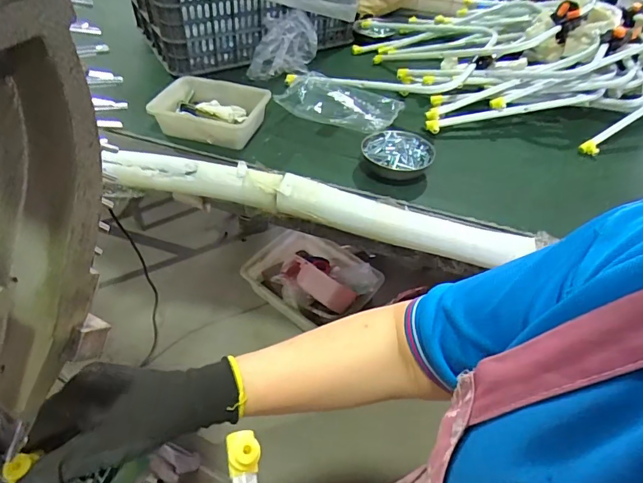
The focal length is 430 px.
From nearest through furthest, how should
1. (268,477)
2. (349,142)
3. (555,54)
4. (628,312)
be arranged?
1. (628,312)
2. (349,142)
3. (555,54)
4. (268,477)

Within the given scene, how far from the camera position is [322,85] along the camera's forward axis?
1.061 m

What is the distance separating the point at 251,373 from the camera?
0.332 meters

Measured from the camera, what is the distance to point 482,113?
100.6 centimetres

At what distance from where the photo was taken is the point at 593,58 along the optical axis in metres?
0.989

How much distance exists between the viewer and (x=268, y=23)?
47.46 inches

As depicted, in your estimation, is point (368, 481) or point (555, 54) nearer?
point (555, 54)

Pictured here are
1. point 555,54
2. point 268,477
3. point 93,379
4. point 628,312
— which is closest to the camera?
point 628,312

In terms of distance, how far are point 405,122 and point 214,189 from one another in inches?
20.44

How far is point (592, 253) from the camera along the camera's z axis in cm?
24.0

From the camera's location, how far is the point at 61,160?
20.5 centimetres

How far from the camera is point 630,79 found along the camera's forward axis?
1.021 meters

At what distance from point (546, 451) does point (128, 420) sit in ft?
0.858

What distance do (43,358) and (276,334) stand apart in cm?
146.9

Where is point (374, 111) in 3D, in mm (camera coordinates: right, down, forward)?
(125, -306, 1011)

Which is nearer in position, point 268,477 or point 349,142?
point 349,142

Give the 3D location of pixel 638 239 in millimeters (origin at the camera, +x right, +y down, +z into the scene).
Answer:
(162, -1, 219)

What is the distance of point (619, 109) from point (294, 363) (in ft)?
3.578

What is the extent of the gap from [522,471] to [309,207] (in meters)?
0.681

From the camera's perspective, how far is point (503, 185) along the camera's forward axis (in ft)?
3.020

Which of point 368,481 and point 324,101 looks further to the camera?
point 368,481

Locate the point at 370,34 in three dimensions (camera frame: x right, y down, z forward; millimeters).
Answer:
(161, -684, 1417)

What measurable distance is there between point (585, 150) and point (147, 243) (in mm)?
1703
